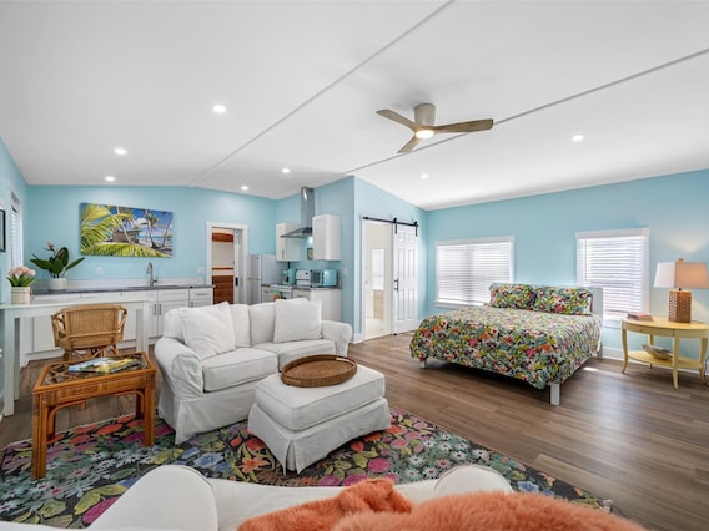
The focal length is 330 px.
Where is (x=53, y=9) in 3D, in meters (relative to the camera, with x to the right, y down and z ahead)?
(-1.63, -1.39, 1.86)

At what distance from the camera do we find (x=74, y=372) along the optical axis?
2.27 metres

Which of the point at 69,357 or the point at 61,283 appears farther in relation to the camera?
the point at 61,283

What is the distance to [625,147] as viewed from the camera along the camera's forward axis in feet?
11.3

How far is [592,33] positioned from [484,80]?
73cm

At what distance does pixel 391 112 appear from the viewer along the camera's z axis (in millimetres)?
2636

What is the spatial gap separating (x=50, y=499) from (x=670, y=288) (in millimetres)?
5986

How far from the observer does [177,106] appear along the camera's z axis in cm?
300

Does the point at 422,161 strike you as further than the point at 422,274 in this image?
No

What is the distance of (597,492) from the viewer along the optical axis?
71.3 inches

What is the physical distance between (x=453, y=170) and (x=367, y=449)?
373 cm

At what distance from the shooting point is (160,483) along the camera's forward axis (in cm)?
106

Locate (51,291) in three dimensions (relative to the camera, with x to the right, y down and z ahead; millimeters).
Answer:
(-4123, 349, 4708)

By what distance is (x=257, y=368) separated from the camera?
2791 millimetres

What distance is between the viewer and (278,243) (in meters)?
6.73

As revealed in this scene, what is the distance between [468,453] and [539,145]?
3.25m

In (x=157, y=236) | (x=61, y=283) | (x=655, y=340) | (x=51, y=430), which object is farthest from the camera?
(x=157, y=236)

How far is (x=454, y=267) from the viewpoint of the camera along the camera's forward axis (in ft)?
20.5

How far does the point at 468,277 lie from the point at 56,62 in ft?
19.0

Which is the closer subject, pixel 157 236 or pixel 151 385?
pixel 151 385

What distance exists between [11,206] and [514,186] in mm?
6252

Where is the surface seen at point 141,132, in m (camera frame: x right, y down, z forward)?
(-2.17, -1.37, 3.48)

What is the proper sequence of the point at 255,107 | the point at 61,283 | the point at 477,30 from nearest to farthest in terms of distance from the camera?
the point at 477,30 → the point at 255,107 → the point at 61,283
